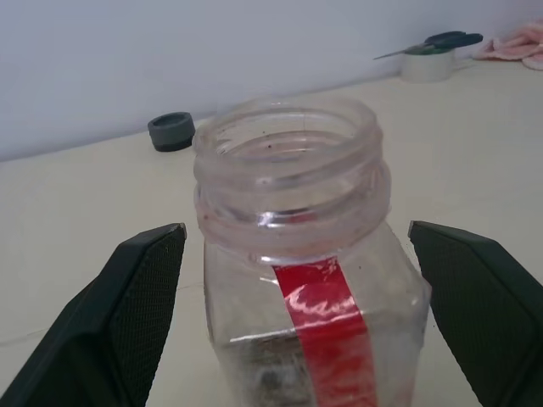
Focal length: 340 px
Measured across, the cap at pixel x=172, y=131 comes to 2.4 inches.
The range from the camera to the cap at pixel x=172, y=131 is 18.1 inches.
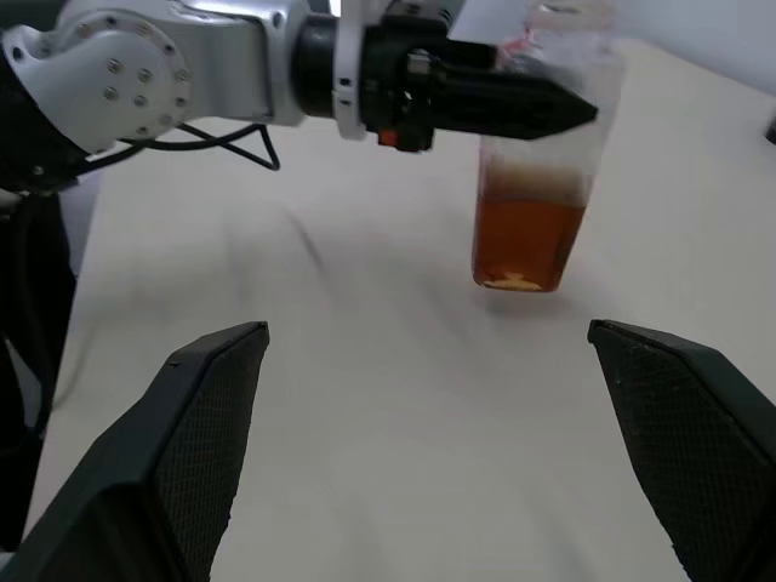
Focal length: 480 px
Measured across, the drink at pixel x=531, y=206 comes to 2.2 inches.
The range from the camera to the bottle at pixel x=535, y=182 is 9.6 inches.
